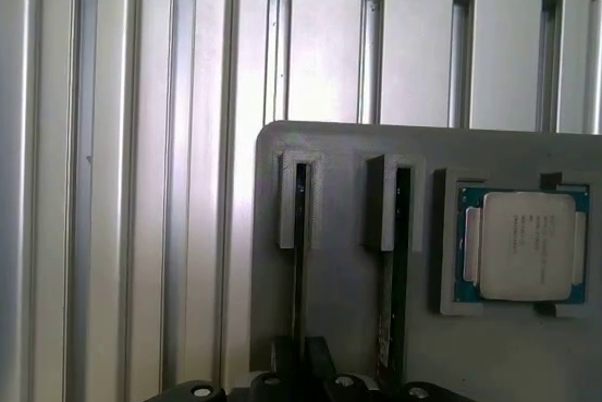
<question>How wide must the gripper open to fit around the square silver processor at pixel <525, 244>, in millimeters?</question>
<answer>39 millimeters wide.</answer>
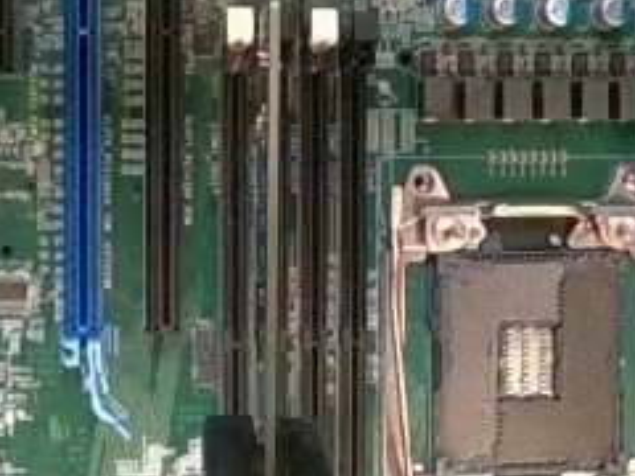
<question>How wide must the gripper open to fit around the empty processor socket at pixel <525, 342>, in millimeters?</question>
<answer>48 millimeters wide.</answer>
